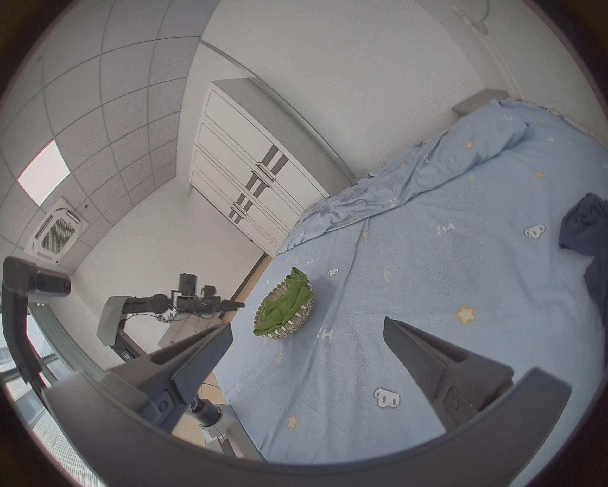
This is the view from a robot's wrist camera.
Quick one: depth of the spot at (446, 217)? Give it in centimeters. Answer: Roughly 36.5 cm
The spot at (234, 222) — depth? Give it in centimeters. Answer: Roughly 236.8 cm
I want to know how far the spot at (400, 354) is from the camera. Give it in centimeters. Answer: Roughly 6.9 cm
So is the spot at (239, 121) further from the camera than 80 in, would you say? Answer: No
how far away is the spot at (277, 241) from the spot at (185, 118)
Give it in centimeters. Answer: Roughly 245.0 cm
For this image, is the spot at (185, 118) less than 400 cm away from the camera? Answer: Yes
